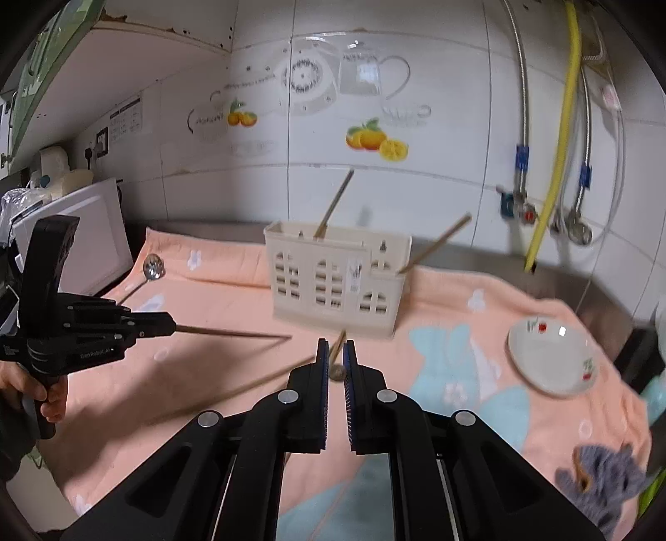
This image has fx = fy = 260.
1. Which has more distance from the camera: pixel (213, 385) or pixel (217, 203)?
Pixel (217, 203).
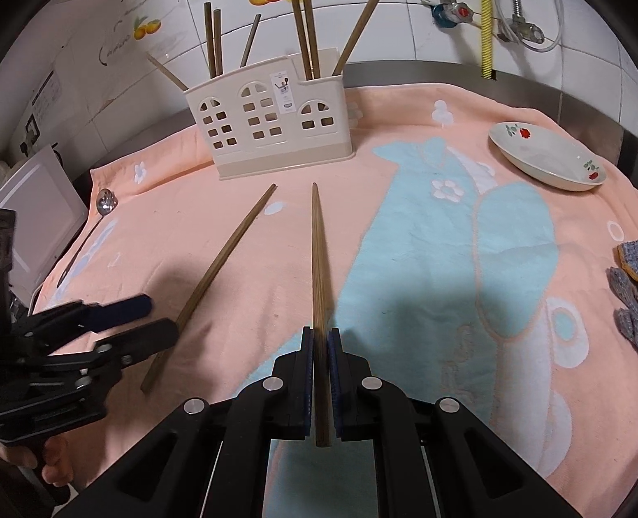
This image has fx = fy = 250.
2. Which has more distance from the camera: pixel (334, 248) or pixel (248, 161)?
Pixel (248, 161).
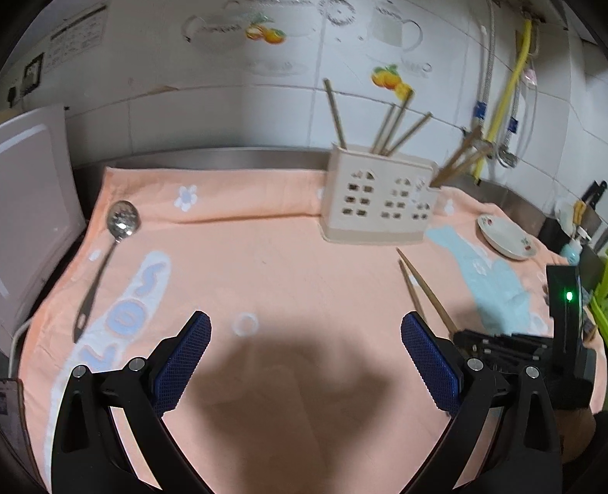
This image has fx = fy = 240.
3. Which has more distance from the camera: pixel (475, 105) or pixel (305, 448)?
Pixel (475, 105).
